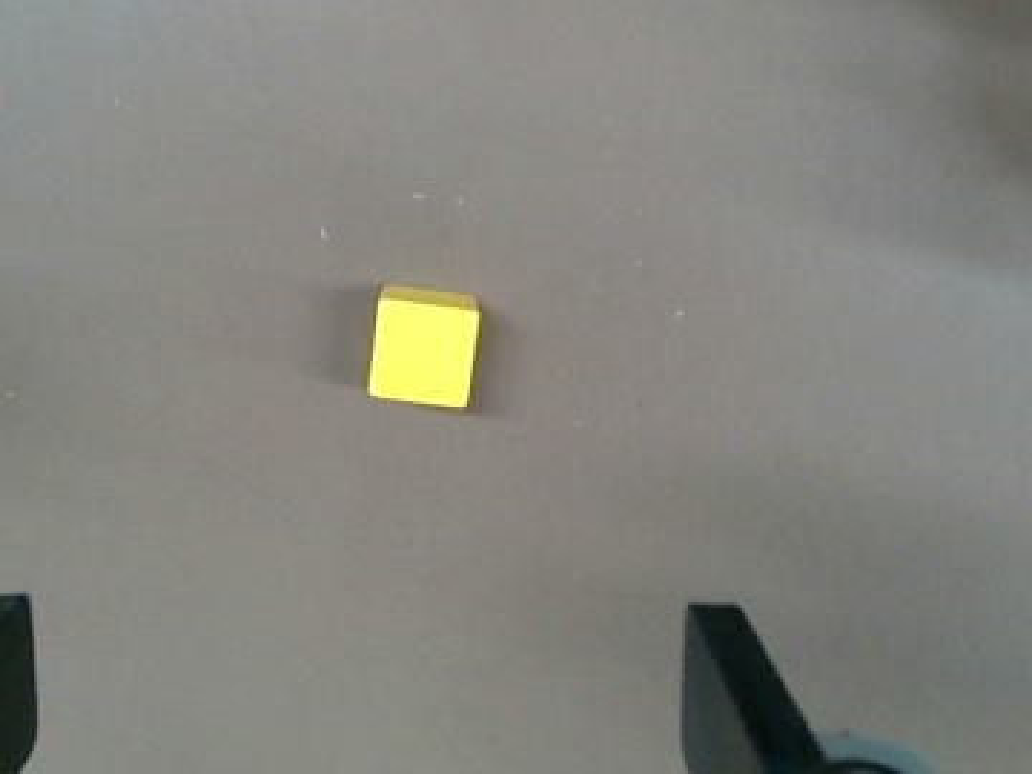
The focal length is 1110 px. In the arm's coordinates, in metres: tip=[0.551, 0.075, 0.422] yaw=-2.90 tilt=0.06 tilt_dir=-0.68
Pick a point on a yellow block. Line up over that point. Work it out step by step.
Yellow block: pixel (422, 351)
Going straight down, the gripper lands at: (444, 298)
Error right in the picture ≈ -0.010 m
Error up in the picture ≈ -0.023 m
Picture right, in the arm's axes = (cos(yaw), sin(yaw)) = (cos(-2.90), sin(-2.90)) = (-0.971, -0.239)
Picture up, in the arm's axes = (-sin(yaw), cos(yaw)) = (0.239, -0.971)
Move = error right × picture right + error up × picture up = -0.010 × (-0.971, -0.239) + (-0.023) × (0.239, -0.971) = (0.004, 0.025) m
Target = tip + move = (0.551, 0.075) + (0.004, 0.025) = (0.555, 0.100) m
Distance to move = √(0.004² + 0.025²) = 0.025 m
Lined up before moving (within 0.02 m)? 0.025 ≥ 0.02, so no
